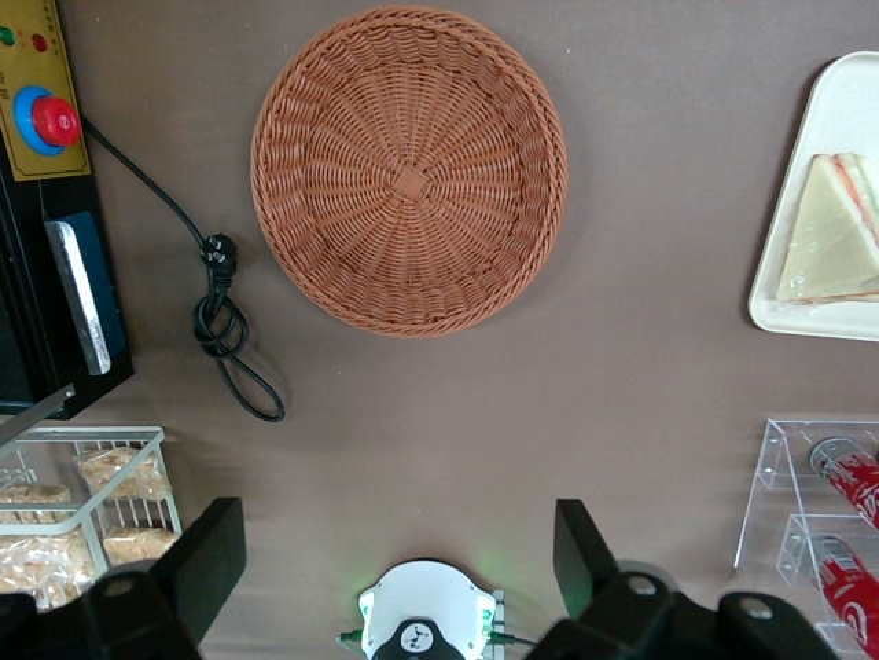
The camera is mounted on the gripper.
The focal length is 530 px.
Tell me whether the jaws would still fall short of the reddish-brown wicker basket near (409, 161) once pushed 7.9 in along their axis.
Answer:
Yep.
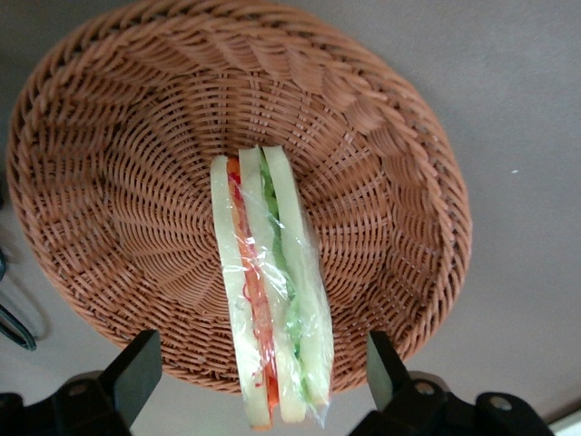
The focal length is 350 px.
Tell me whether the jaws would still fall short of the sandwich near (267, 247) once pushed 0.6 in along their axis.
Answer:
Yep.
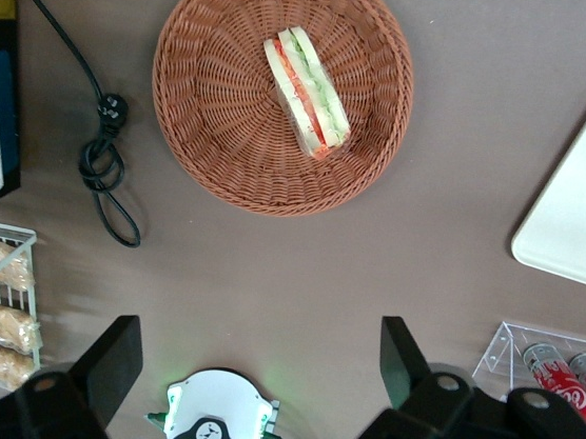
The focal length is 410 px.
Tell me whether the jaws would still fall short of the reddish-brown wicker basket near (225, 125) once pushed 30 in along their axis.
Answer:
Nope.
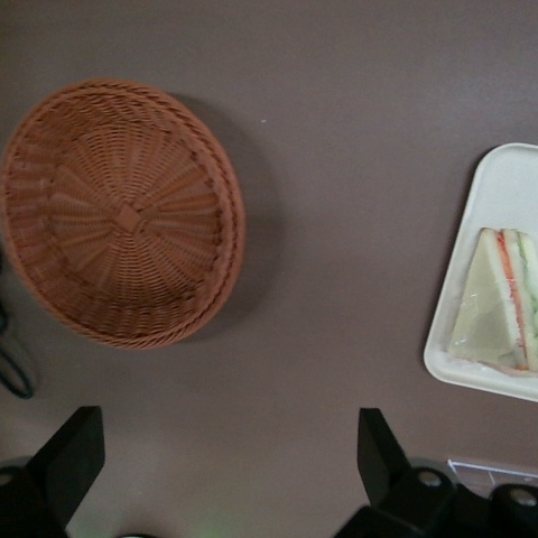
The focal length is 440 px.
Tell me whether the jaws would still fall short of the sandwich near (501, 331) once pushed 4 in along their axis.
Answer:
Yep.
